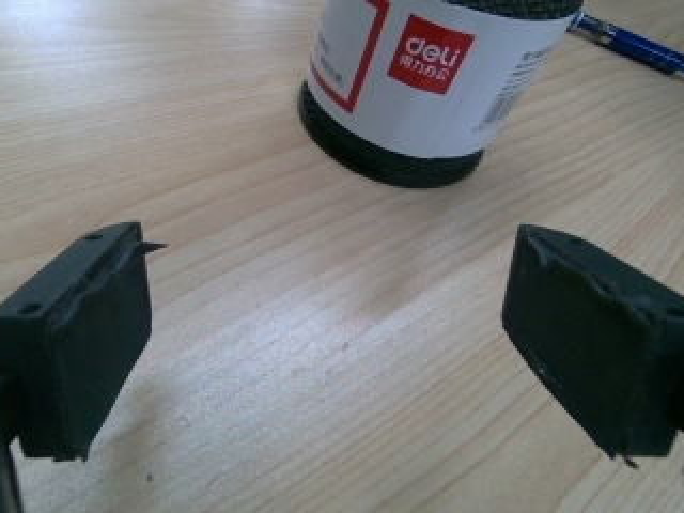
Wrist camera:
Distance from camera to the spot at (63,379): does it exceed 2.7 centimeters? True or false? true
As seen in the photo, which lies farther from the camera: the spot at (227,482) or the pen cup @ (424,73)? the pen cup @ (424,73)
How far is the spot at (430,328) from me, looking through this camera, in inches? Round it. 6 inches
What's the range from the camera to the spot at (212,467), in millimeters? 110 millimeters
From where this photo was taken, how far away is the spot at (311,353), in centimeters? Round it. 13 centimeters
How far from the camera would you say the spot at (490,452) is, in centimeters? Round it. 13 centimeters
